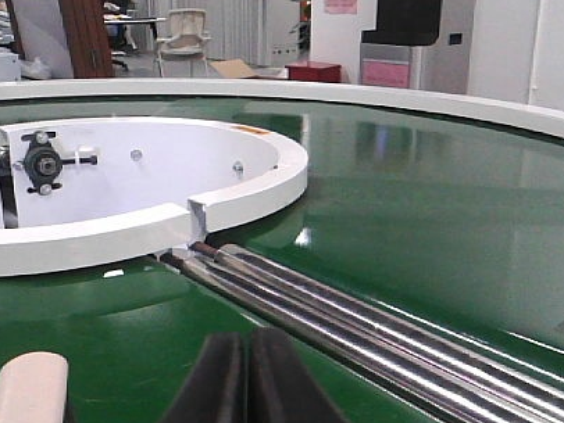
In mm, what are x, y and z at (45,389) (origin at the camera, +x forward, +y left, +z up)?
(350, 122, -92)

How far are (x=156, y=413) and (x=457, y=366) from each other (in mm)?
212

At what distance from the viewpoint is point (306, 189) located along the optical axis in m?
0.91

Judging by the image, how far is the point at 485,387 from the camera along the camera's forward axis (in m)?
0.47

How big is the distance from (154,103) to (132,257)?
0.99 metres

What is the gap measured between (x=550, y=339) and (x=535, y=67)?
128.37 inches

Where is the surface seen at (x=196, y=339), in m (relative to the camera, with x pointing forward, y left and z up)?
(0.519, 0.065, -0.098)

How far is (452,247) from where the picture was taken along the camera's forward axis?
0.71 m

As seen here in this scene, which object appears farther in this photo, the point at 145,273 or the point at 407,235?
the point at 407,235

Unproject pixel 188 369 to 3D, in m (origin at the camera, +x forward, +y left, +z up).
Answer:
(0.476, 0.065, -0.111)

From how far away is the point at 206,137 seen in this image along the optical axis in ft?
3.66

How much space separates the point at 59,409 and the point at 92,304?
0.24 meters

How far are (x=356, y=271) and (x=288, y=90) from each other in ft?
3.41

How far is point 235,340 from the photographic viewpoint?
0.362 ft

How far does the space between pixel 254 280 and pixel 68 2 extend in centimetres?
163.3

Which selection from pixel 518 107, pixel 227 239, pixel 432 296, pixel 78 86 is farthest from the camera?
pixel 78 86

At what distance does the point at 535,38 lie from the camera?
3.48 m

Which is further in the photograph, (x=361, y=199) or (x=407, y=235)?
(x=361, y=199)

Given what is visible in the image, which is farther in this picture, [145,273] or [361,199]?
[361,199]

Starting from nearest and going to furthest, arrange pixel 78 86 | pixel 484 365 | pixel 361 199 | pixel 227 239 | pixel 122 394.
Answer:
pixel 122 394 → pixel 484 365 → pixel 227 239 → pixel 361 199 → pixel 78 86

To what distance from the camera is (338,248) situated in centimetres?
70.3

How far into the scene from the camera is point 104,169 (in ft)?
3.77

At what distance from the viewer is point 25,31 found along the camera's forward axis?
228.3cm
